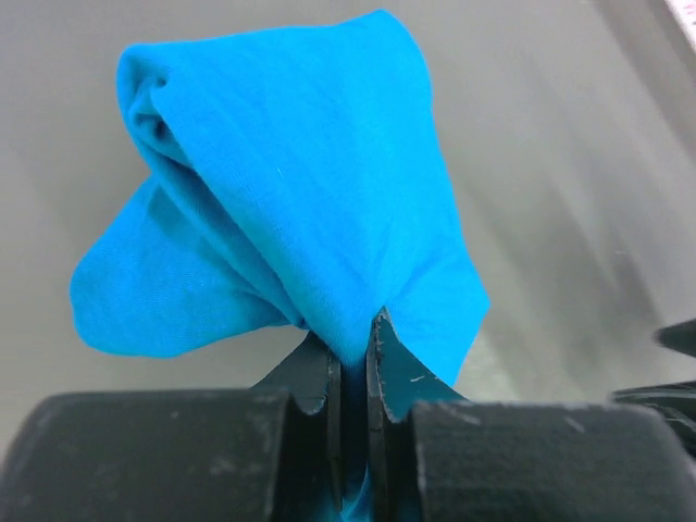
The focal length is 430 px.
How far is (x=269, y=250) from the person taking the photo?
106mm

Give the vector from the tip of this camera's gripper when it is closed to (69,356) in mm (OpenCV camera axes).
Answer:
(-168, 36, 98)

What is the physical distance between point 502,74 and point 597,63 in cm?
9.0

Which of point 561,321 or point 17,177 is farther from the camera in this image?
point 561,321

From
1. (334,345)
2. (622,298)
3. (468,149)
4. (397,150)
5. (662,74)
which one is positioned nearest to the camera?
(334,345)

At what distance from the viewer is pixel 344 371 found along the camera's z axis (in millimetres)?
91

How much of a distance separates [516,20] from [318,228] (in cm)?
31.5

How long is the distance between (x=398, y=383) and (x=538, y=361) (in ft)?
0.90

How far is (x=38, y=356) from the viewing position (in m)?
0.24

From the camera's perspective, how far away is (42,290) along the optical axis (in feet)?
0.81

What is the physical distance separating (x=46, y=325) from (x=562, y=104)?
15.49 inches

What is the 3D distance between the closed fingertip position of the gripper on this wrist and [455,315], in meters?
0.04

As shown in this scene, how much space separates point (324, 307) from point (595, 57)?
1.194 feet

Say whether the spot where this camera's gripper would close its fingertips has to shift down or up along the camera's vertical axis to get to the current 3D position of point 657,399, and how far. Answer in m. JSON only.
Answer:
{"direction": "down", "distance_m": 0.063}

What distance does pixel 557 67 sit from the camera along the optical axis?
33.7 centimetres

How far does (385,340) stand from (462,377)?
0.21m

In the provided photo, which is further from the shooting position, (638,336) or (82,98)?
(638,336)

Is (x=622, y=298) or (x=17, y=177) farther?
(x=622, y=298)

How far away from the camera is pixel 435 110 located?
0.31 metres

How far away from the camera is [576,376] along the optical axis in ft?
1.06

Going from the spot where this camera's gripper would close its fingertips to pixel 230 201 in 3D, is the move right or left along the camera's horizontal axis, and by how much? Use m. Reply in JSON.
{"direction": "left", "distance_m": 0.031}

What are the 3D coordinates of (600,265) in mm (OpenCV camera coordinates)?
(196, 3, 334)

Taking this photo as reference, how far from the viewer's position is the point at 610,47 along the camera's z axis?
0.35 m

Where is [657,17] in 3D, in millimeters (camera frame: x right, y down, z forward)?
(262, -210, 363)

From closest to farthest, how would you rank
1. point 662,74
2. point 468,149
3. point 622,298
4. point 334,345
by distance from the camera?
point 334,345, point 468,149, point 622,298, point 662,74

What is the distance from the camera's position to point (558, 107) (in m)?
0.34

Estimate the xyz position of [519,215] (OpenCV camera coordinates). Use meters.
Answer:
(0.125, -0.035, 0.321)
